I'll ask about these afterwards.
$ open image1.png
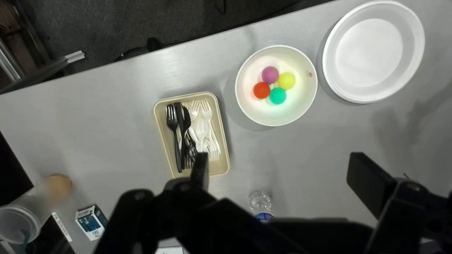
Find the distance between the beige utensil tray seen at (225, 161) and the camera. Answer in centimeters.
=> 67.9
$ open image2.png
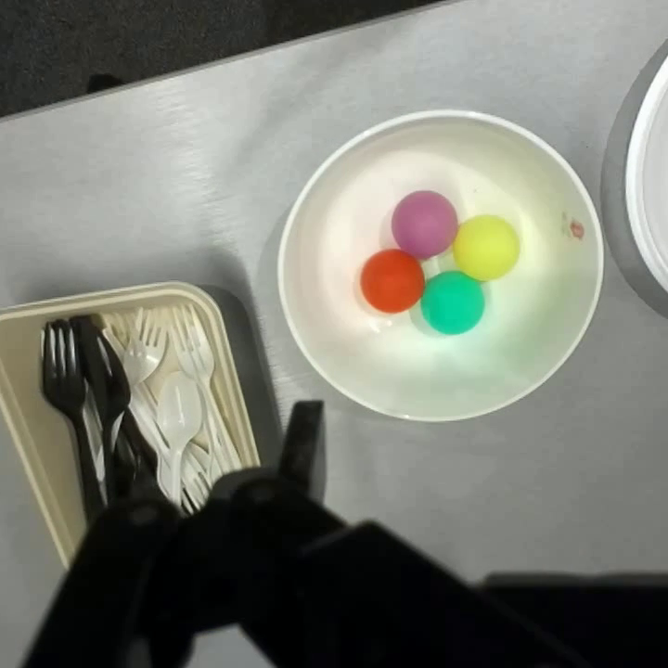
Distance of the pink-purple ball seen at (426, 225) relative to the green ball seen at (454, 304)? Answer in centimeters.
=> 5.3
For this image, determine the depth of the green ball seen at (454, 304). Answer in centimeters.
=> 42.3
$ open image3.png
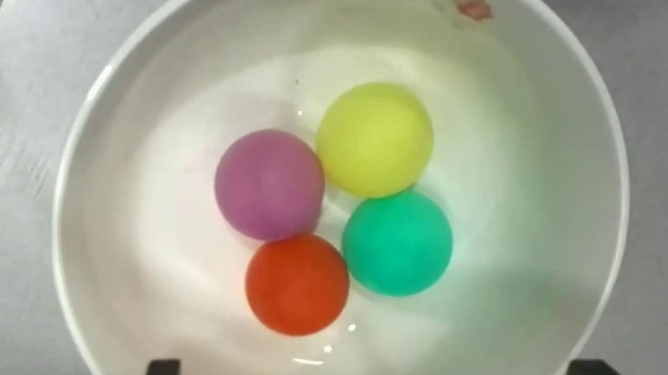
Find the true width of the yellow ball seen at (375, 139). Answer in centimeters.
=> 4.2
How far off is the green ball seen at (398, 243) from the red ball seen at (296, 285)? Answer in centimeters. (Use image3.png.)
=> 4.3
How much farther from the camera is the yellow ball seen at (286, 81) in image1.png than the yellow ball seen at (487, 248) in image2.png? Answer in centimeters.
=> 18.6
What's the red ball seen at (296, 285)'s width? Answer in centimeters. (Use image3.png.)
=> 4.2
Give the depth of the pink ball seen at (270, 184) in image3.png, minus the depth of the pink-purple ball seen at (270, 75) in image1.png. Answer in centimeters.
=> -32.6
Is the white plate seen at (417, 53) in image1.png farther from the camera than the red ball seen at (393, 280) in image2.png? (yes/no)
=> Yes
